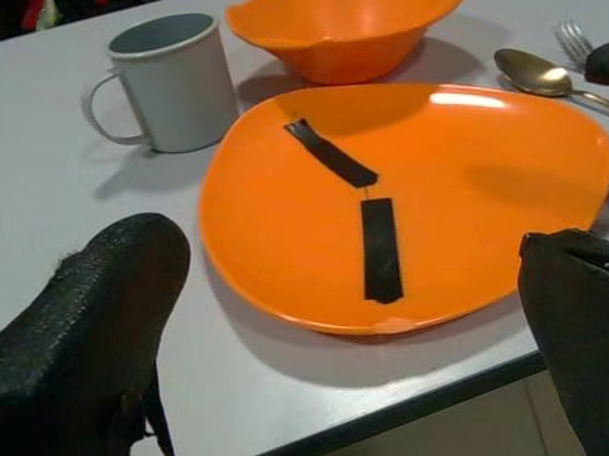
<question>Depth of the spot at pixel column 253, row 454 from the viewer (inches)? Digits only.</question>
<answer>8.2</answer>
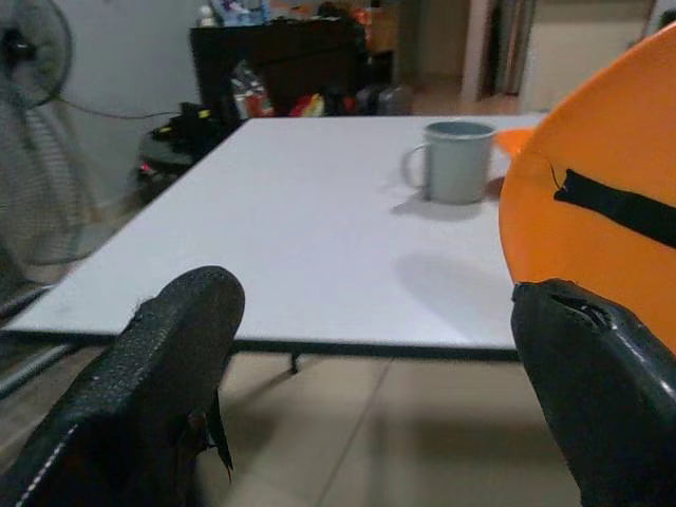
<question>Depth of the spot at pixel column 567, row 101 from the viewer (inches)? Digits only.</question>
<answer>8.4</answer>
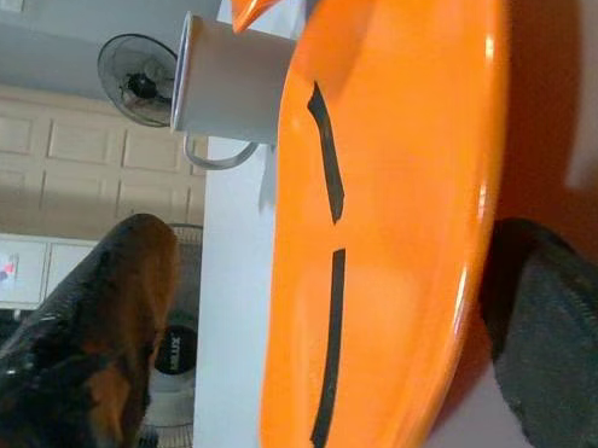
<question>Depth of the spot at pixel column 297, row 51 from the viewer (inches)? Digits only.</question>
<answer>9.6</answer>
